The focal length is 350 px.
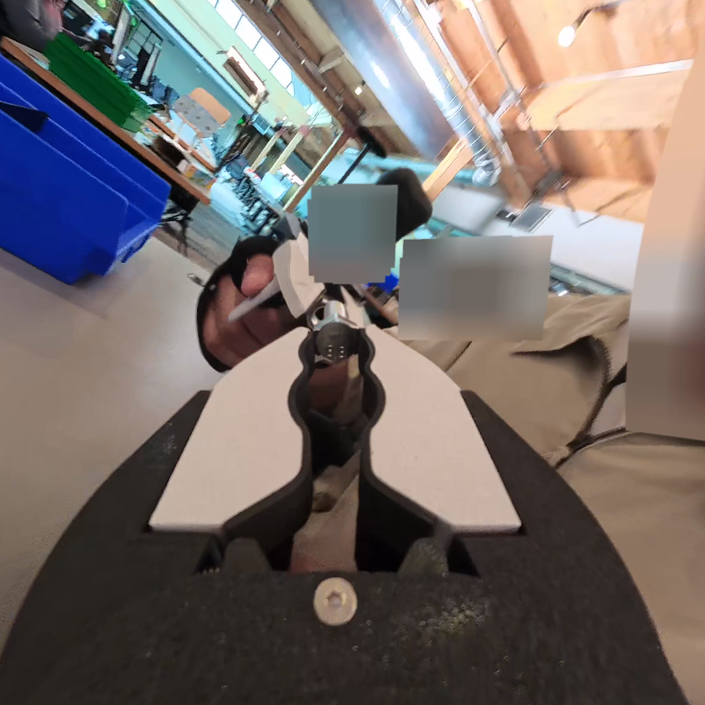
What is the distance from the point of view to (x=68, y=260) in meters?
0.307

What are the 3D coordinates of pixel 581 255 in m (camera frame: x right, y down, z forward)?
(2.337, -0.992, 3.729)

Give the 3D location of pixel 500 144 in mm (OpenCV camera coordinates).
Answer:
(1575, -2225, 3872)

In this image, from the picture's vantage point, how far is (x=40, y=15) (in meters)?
1.337

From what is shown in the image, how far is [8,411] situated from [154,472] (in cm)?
19.7

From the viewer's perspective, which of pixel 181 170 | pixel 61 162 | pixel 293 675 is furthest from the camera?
pixel 181 170

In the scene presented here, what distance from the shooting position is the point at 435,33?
125.52 inches

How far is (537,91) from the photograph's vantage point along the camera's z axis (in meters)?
3.584

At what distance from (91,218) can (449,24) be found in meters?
4.585

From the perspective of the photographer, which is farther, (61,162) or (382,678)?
(61,162)

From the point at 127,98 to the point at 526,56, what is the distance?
372.4 centimetres

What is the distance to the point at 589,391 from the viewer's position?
1.053 feet

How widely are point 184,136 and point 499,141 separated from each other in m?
3.186

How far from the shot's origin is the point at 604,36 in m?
2.822

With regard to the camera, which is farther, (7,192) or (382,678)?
(7,192)

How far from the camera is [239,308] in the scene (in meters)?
0.199

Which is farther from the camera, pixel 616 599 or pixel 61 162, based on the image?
pixel 61 162

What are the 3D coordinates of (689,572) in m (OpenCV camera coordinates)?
(0.201, 0.132, 0.217)

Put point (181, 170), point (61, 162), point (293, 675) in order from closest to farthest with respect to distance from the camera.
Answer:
point (293, 675), point (61, 162), point (181, 170)

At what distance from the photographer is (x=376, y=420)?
0.085 meters

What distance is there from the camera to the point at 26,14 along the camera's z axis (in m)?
1.302

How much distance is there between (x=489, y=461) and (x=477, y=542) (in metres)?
0.019

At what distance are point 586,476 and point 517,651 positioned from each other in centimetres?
28.6
